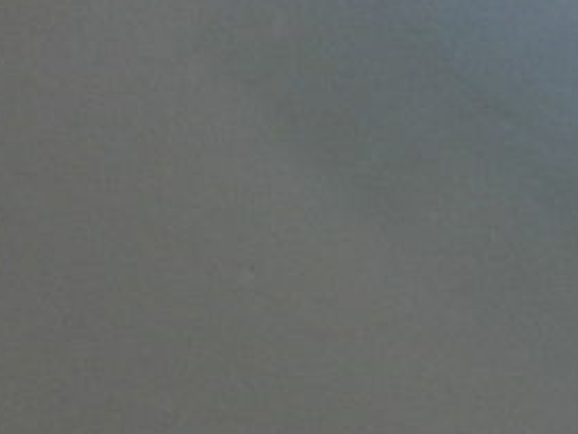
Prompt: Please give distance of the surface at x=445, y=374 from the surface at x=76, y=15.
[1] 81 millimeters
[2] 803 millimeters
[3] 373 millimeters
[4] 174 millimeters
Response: [4] 174 millimeters

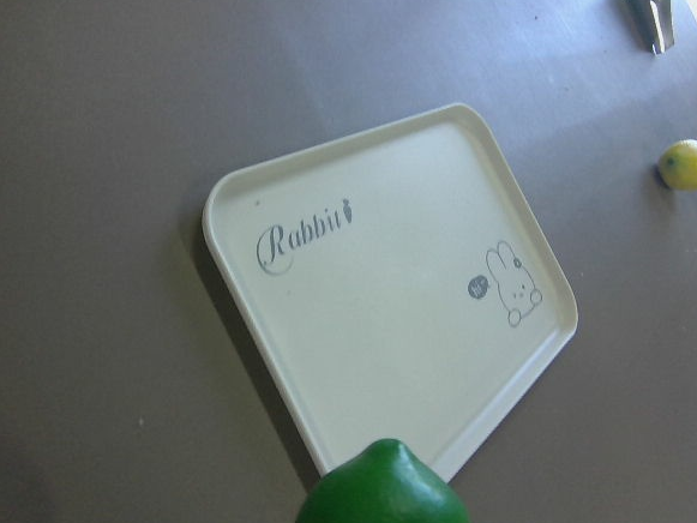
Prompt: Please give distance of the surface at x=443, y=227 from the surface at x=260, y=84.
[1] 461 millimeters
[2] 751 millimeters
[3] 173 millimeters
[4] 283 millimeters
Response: [3] 173 millimeters

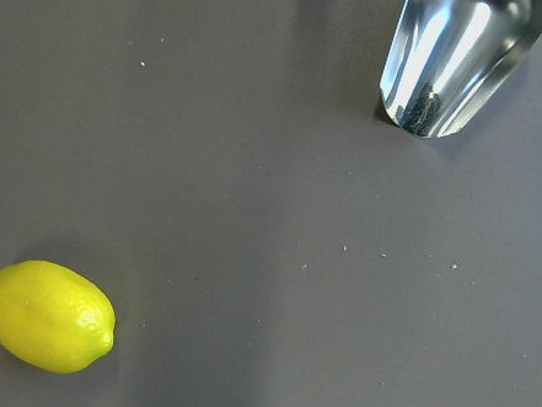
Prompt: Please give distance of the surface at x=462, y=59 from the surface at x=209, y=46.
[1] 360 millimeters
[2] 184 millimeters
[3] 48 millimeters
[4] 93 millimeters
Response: [2] 184 millimeters

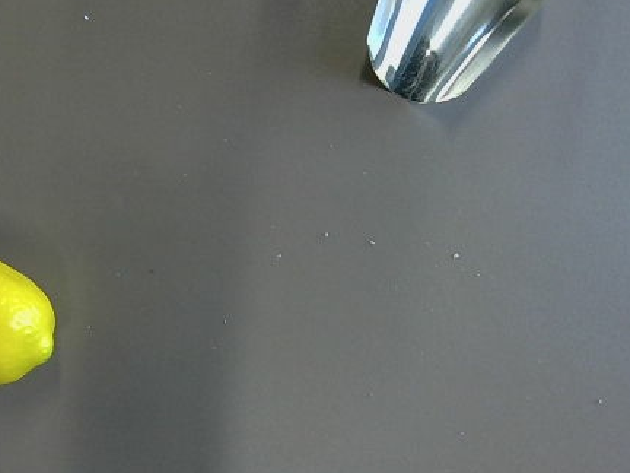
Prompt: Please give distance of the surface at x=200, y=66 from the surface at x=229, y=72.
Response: 19 millimeters.

